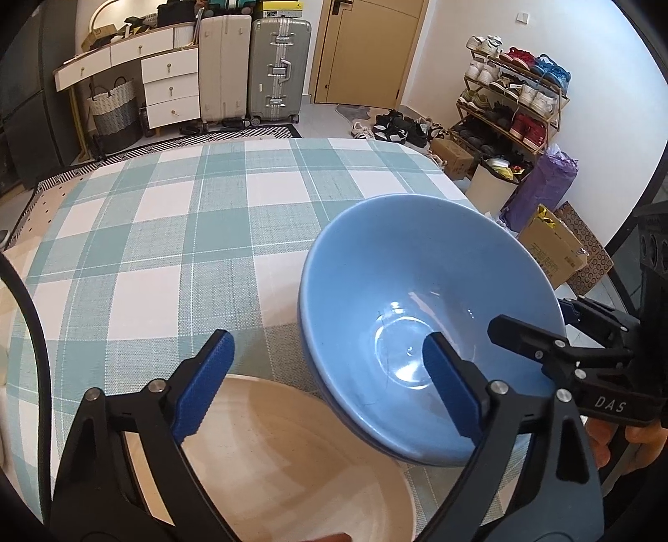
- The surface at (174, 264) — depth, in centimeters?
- 24 cm
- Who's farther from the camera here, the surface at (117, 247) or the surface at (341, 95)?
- the surface at (341, 95)
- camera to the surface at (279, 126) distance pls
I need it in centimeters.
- 182 cm
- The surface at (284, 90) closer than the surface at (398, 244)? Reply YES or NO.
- NO
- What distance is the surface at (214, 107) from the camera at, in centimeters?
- 153 cm
